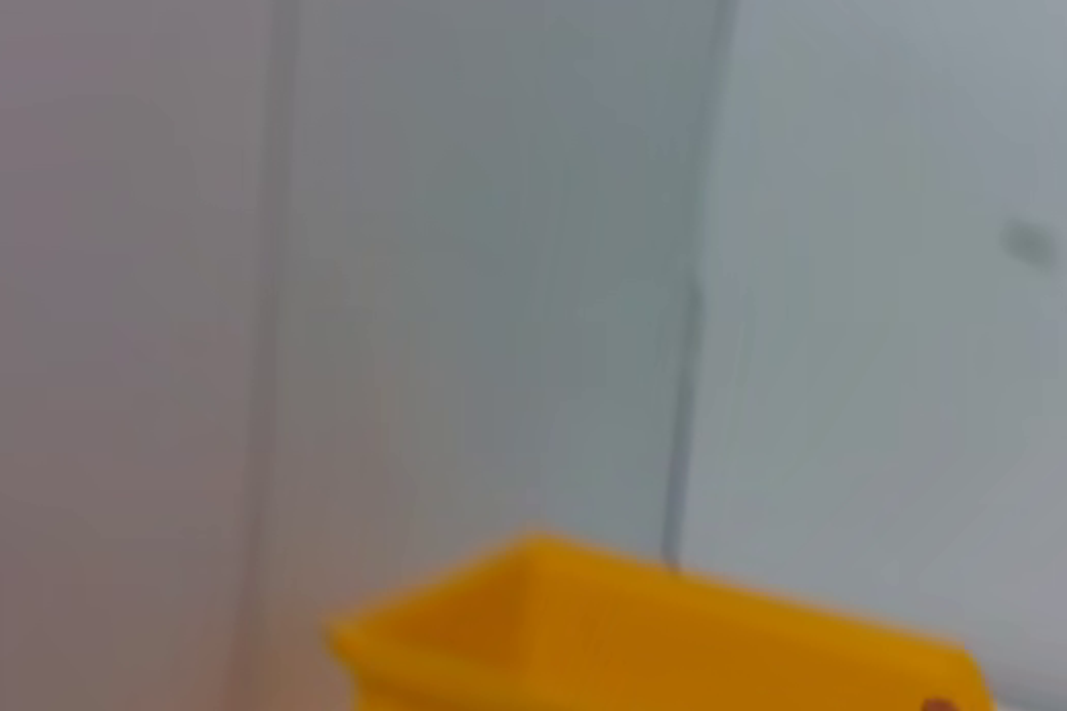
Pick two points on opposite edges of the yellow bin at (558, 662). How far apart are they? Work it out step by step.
Real size ~ 22.1 cm
Edge pixels: (343, 658), (969, 658)
Size in pixels = 969 - 343 = 626 px
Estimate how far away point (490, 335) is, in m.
0.586
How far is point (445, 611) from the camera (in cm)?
45.8
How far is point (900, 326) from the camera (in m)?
0.761
